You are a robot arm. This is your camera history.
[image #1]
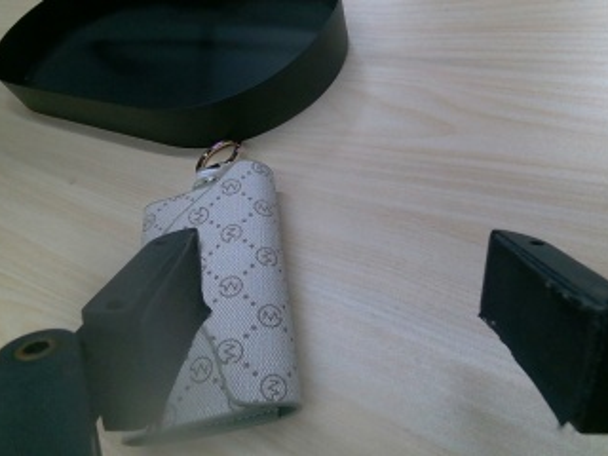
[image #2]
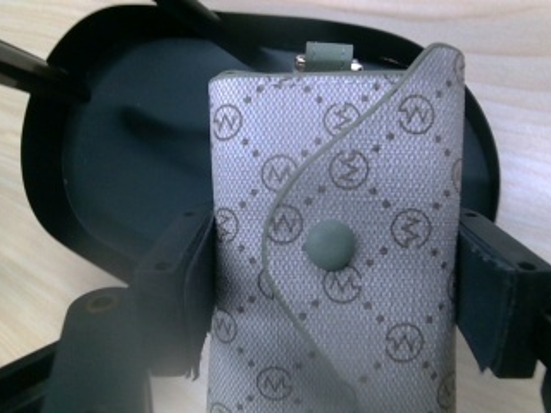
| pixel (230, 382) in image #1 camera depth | 130 millimeters |
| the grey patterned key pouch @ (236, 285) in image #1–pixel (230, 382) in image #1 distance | 33 millimeters |
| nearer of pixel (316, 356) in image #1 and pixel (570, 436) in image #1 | pixel (570, 436) in image #1 |
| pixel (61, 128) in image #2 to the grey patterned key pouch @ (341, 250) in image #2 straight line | 276 millimeters |
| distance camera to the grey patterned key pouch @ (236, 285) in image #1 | 147 millimeters |
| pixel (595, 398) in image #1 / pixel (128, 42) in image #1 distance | 374 millimeters |
